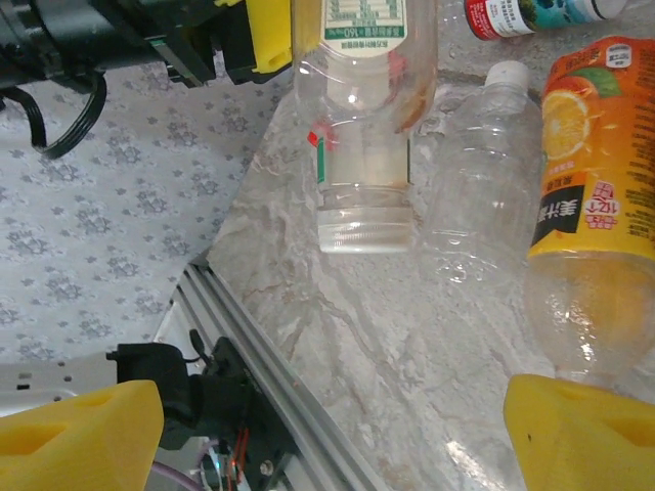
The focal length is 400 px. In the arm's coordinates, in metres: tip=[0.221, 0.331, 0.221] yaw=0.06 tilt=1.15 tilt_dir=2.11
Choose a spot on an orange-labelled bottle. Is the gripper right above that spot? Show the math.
Orange-labelled bottle: at (599, 205)
Going straight down, the gripper lands at: (601, 430)
Gap right in the picture ~ 0.047 m
Gap up in the picture ~ 0.095 m
Picture right, in the arm's axes = (cos(yaw), sin(yaw)) = (cos(0.06), sin(0.06)) = (0.998, 0.060)
Picture up, in the arm's axes = (-sin(yaw), cos(yaw)) = (-0.060, 0.998)
Move = gap right * picture right + gap up * picture up = 0.047 * (0.998, 0.060) + 0.095 * (-0.060, 0.998) = (0.041, 0.098) m
New position = tip + move = (0.221, 0.331) + (0.041, 0.098) = (0.262, 0.429) m
Distance to move = sqrt(0.041**2 + 0.098**2) = 0.106 m
Lined up (within 0.02 m)? 0.106 >= 0.02, so no
